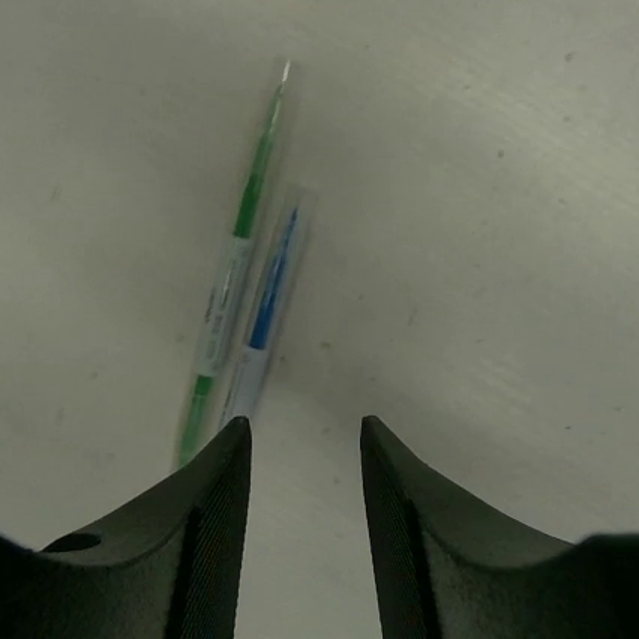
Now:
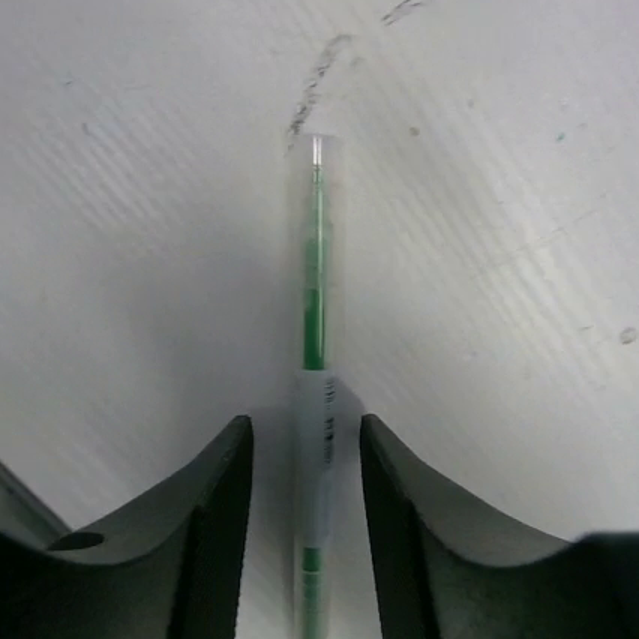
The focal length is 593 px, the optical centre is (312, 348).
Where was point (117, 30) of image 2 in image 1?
out of view
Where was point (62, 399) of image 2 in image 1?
out of view
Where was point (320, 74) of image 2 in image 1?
out of view
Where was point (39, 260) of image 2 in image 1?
out of view
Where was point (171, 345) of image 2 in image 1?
out of view
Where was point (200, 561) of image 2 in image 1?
on the gripper
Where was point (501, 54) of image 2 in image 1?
out of view
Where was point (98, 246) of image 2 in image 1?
out of view
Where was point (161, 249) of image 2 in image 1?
out of view
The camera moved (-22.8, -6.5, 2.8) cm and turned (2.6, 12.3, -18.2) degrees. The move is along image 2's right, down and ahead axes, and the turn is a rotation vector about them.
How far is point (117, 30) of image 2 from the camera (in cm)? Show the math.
In image 1: out of view, so can't triangulate
Estimated depth ≈ 12.2 cm
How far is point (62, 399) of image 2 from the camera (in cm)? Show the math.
In image 1: out of view, so can't triangulate
Estimated depth ≈ 14.3 cm
